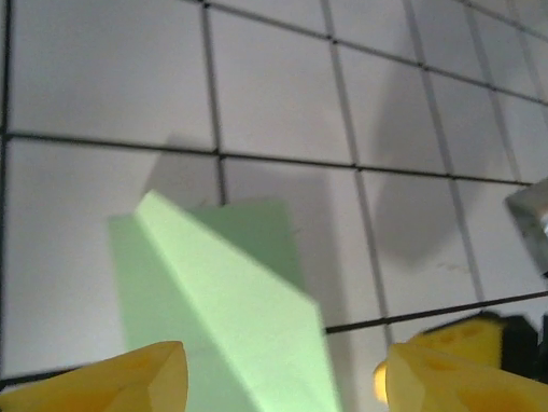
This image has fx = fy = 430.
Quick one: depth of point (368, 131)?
30.1 centimeters
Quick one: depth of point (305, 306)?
23.1 centimeters
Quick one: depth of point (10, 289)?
16.7 centimeters
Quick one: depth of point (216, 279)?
21.1 centimeters
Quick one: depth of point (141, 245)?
19.8 centimeters
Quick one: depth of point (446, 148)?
34.5 centimeters
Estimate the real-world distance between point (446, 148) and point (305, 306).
19.6 centimeters
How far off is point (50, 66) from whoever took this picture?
20.0 centimeters
